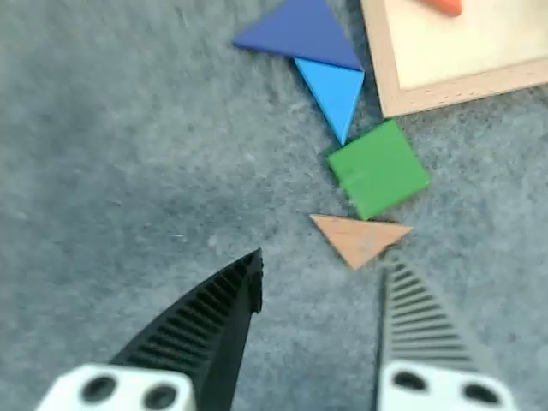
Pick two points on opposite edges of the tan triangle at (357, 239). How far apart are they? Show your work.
Actual size ≈ 2.5 cm
Opposite edges: (354, 270), (360, 220)
Size in the image = √((360 - 354)² + (270 - 220)²) = 50 px
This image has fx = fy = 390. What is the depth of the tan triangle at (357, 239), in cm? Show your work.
Distance from the camera = focal length × actual size / size in the image = 390 × 2.5 / 50 = 19.5 cm
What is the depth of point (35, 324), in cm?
24.6
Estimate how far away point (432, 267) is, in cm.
19.1
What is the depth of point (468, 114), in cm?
18.4
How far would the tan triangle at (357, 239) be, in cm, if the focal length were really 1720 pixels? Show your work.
Distance from the camera = focal length × actual size / size in the image = 1720 × 2.5 / 50 = 86.0 cm
